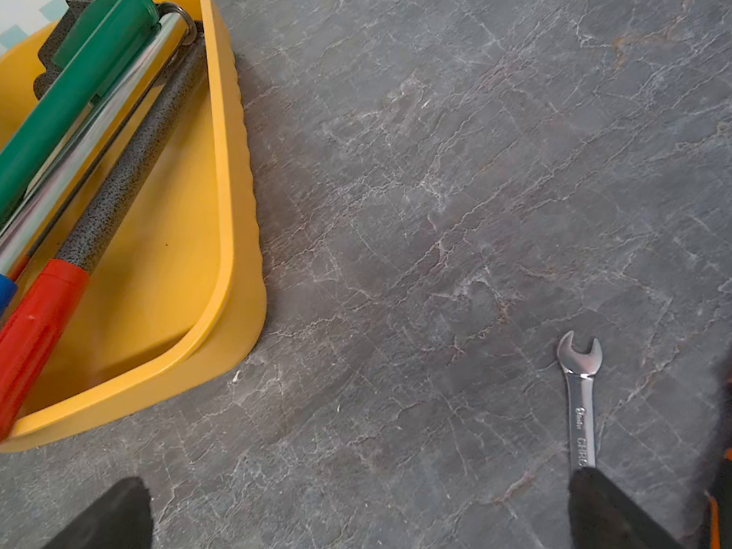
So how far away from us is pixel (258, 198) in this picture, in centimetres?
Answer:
33.5 centimetres
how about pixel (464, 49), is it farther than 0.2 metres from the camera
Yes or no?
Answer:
Yes
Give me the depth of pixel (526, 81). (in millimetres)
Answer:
302 millimetres
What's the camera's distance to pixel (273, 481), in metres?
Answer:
0.252 metres
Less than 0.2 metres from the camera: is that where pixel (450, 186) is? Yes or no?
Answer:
No
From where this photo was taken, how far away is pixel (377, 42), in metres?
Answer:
0.361 metres
